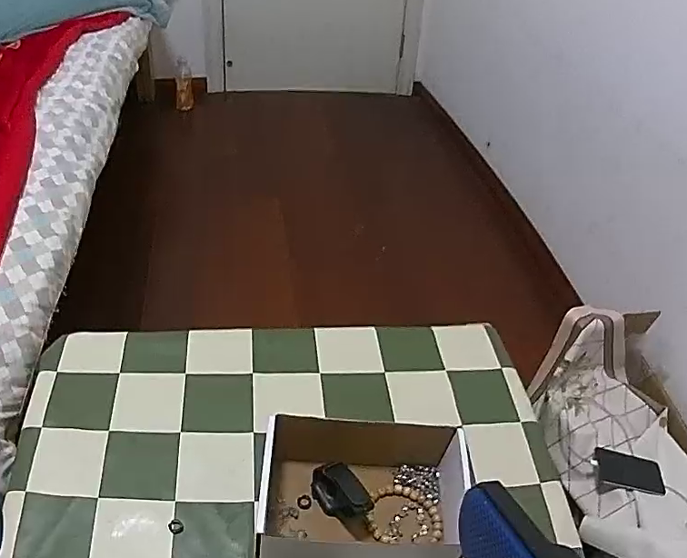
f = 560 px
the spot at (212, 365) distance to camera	0.611 m.
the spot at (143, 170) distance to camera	1.774 m.
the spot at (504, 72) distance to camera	1.710 m.
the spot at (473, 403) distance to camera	0.618 m.
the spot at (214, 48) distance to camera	2.214 m.
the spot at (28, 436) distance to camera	0.496 m.
